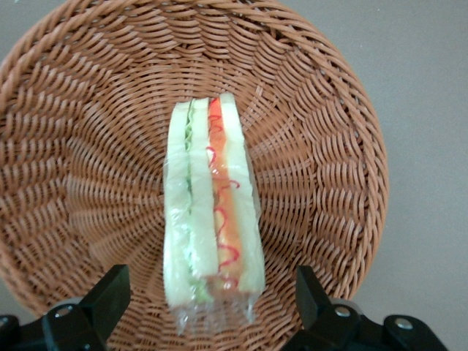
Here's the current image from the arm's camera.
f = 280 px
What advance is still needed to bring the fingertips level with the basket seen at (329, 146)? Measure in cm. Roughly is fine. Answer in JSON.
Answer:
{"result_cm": 6}
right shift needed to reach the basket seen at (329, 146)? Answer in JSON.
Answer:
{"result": true}
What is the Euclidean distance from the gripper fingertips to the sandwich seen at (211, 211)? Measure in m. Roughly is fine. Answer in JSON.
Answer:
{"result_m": 0.04}
